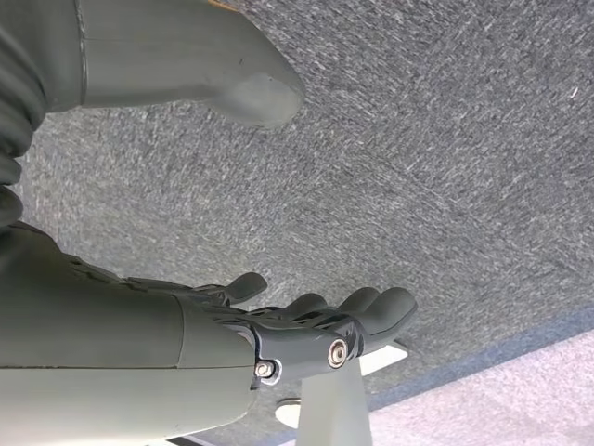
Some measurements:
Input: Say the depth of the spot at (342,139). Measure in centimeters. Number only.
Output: 95.9
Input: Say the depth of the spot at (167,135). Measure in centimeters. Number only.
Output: 110.1
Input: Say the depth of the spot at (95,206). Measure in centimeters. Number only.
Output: 151.0
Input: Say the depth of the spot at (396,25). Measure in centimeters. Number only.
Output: 73.0
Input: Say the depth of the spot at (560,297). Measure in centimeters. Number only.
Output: 120.9
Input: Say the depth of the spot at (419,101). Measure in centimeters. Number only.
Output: 82.9
